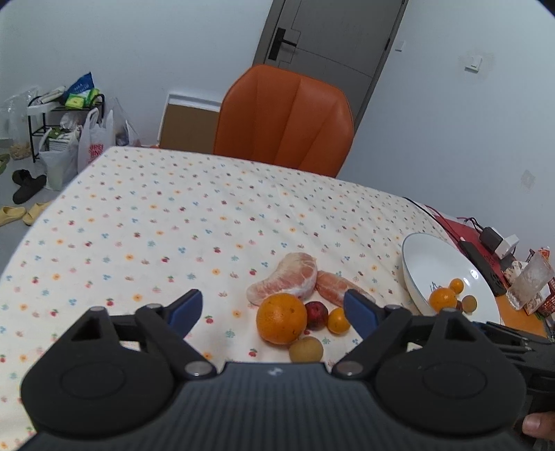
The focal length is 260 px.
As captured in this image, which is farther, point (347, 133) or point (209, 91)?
point (209, 91)

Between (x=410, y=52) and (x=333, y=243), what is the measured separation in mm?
1664

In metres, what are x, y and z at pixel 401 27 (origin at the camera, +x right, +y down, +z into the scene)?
(0.919, -1.473, 1.241)

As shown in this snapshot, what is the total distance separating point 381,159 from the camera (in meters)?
1.52

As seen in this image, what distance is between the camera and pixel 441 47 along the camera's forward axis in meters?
0.94

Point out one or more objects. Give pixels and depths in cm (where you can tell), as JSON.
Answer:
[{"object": "orange chair", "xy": [284, 115], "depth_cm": 88.7}, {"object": "dark remote", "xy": [480, 258], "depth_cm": 45.3}, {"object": "red fruit", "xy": [316, 315], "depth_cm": 22.2}, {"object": "rack", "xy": [85, 108], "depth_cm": 119.4}, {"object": "brownish round fruit", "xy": [306, 349], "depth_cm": 18.6}, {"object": "clear cup", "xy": [527, 283]}]

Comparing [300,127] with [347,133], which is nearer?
[347,133]

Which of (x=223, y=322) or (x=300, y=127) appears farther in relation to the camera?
(x=300, y=127)

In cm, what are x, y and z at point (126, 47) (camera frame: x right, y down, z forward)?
(-98.8, -123.0, 117.7)

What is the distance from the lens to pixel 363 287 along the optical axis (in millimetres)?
284

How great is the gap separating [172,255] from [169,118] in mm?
1567

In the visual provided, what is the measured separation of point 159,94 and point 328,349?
1834 mm

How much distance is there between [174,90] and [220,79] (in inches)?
12.77

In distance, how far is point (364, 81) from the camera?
158.0 centimetres

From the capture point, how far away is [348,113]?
84.5 cm

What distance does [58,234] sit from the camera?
0.21 m

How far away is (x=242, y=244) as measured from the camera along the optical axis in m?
0.29

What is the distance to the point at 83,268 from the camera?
0.640 feet
